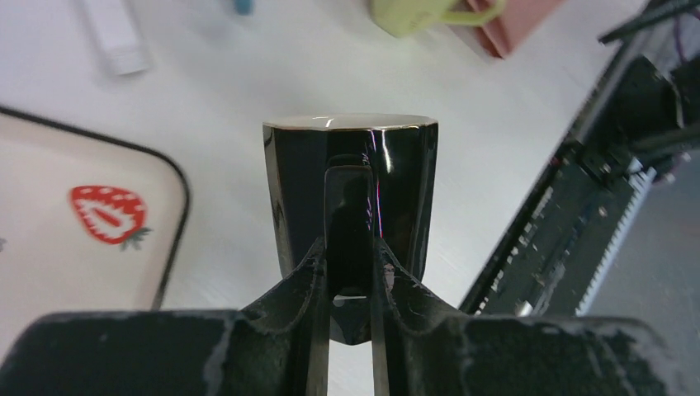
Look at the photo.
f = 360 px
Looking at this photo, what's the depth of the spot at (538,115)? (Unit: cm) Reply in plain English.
Around 43.7cm.
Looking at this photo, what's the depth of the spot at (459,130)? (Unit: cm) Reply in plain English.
Around 40.2cm.
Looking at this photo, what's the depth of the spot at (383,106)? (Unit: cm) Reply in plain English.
Around 37.8cm.
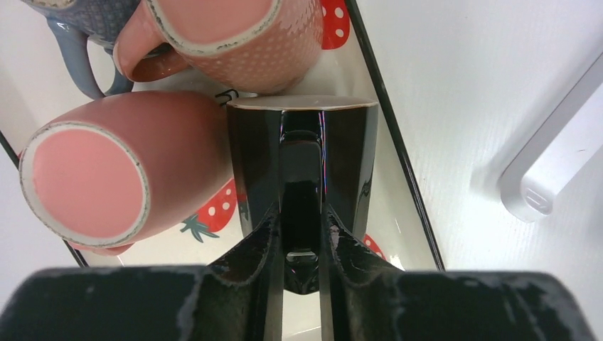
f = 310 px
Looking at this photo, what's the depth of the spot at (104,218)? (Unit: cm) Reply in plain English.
Around 13.2cm.
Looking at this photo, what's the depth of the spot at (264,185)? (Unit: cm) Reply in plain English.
Around 15.1cm.
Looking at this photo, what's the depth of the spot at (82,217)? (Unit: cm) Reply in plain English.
Around 13.2cm.
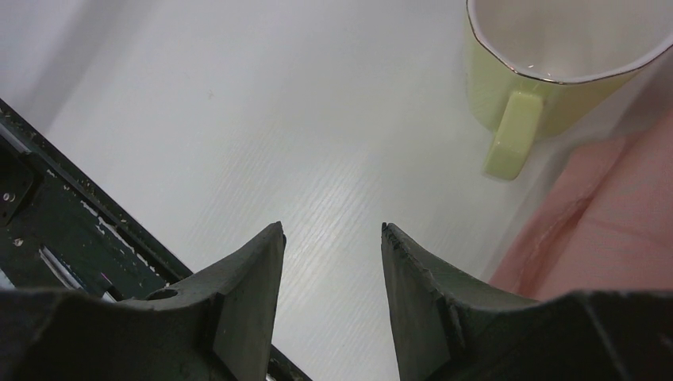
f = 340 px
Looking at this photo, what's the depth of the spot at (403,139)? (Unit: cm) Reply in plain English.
Around 26.7cm.
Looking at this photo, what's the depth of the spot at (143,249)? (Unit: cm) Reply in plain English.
Around 32.2cm.
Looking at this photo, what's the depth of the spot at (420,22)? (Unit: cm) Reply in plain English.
Around 28.0cm.
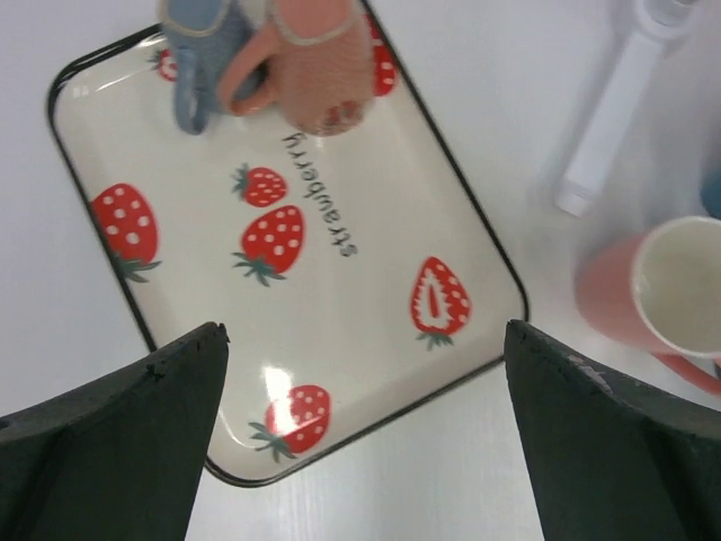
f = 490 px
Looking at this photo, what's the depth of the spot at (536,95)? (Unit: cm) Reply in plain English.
Around 39.0cm.
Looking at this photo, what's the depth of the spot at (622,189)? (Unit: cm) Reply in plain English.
Around 38.2cm.
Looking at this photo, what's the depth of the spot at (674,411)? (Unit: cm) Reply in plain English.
Around 7.9cm.
